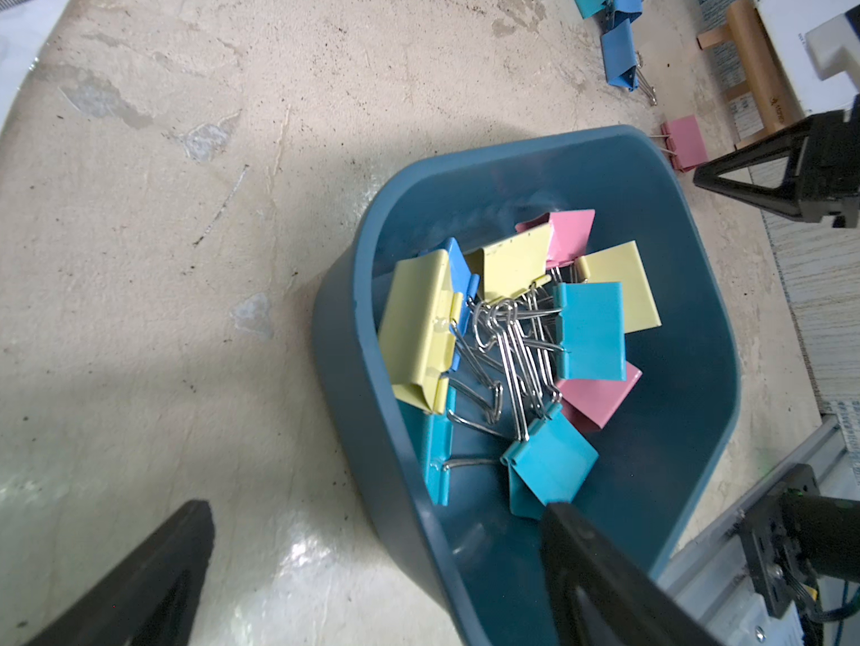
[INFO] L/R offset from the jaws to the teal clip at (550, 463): 8 centimetres to the right.
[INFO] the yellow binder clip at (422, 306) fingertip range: 7 centimetres.
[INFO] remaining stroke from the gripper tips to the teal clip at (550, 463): 7 centimetres.
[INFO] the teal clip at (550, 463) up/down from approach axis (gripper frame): 6 centimetres down.
